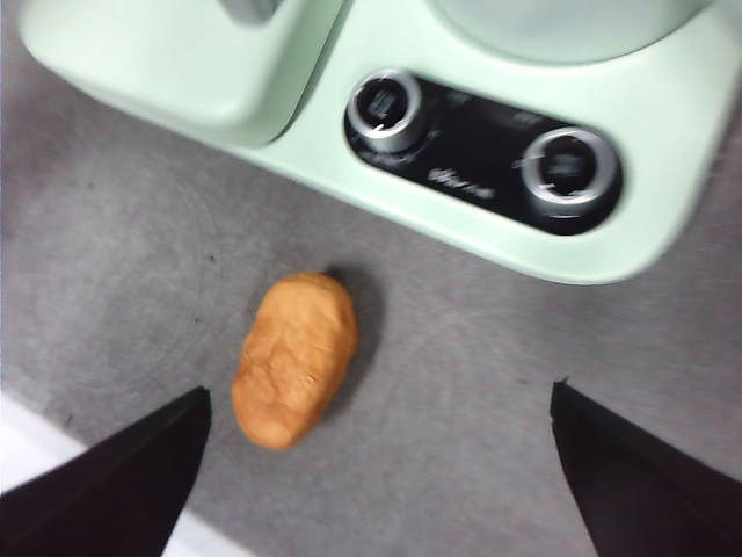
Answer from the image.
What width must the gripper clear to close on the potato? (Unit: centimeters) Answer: 5.6 cm.
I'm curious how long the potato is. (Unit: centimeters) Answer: 9.3 cm.
